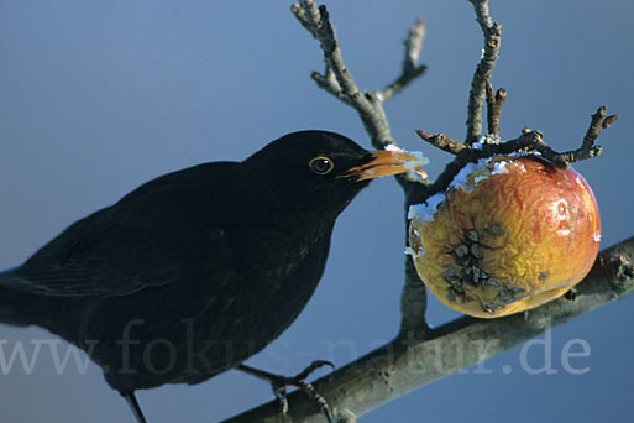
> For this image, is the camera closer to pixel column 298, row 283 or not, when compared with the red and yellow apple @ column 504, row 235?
No
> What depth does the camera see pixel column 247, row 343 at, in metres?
About 0.425 metres from the camera.
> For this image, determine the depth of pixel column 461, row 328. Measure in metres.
Around 0.435 metres.
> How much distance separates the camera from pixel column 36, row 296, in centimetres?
Estimated at 47.3 centimetres.
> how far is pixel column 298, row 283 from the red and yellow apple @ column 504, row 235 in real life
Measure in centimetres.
That's roughly 9.7 centimetres.
